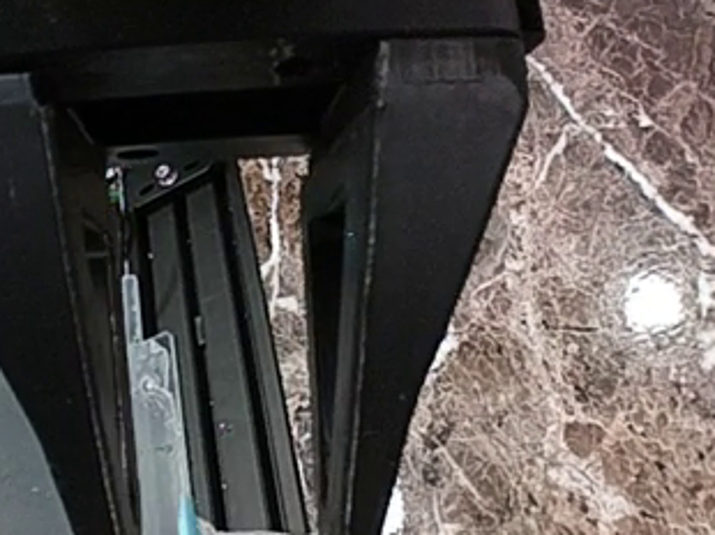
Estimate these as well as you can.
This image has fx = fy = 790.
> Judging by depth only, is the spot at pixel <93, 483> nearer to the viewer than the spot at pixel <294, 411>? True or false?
True
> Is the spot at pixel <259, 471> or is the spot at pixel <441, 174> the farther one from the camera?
The spot at pixel <259, 471>
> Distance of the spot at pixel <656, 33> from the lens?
39.5 centimetres
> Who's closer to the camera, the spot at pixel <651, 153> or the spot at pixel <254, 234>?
The spot at pixel <651, 153>
